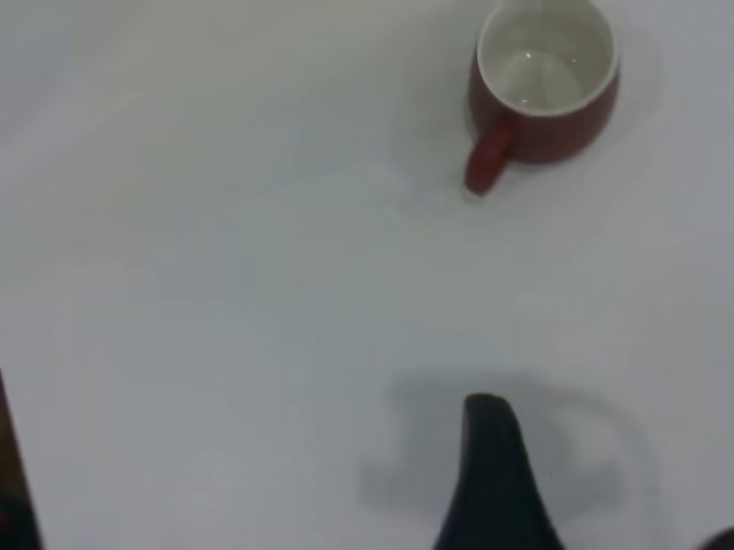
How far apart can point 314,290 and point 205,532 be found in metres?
0.18

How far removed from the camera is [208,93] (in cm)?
53.9

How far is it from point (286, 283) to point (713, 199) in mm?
294

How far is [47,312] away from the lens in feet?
1.77

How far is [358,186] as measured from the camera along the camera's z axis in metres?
0.51

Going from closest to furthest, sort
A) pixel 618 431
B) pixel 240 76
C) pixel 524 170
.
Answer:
pixel 618 431
pixel 524 170
pixel 240 76

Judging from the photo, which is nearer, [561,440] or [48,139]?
[561,440]

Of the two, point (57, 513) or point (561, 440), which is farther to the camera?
point (57, 513)

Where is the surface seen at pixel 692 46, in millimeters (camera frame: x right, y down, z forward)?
(214, -161, 480)

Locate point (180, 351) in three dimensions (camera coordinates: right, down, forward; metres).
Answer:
(-0.142, 0.050, 0.515)

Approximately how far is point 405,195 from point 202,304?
0.17 m

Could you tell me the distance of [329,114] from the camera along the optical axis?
1.704 feet

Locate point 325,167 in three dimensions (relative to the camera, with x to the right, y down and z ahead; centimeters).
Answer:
(-3.6, -8.5, 51.4)

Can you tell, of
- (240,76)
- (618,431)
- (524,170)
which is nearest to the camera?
(618,431)

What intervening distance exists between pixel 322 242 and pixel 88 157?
7.91 inches

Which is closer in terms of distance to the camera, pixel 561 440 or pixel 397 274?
pixel 561 440

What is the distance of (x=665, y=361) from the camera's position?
0.45 meters

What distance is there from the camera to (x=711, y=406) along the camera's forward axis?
0.44 m

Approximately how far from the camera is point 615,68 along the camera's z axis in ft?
1.31

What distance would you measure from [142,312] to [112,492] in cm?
13.1

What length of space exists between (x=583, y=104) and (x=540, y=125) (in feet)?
0.09

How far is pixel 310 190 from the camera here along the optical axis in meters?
0.51

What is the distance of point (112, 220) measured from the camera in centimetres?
53.9
